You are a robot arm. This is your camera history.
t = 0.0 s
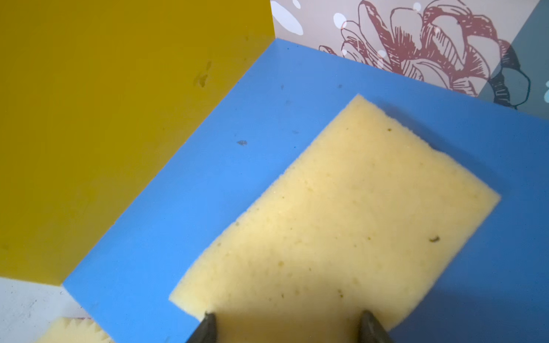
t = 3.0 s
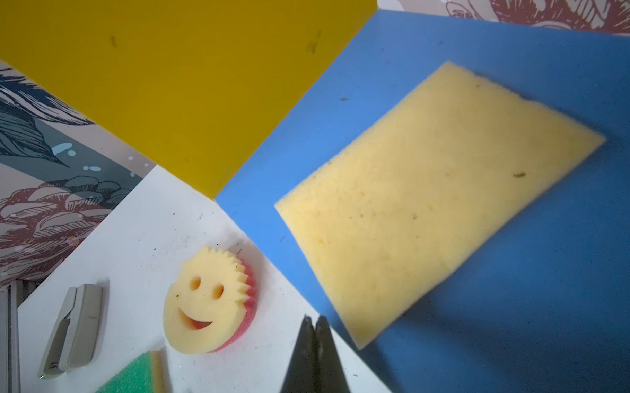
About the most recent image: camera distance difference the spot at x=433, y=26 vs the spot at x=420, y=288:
69 millimetres.
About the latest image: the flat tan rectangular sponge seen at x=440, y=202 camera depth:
104 millimetres.
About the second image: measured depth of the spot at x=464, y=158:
108 millimetres.
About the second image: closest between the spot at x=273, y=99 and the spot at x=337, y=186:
The spot at x=337, y=186.
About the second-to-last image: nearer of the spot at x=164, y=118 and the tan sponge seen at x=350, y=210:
The tan sponge seen at x=350, y=210.
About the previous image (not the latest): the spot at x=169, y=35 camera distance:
130 millimetres.
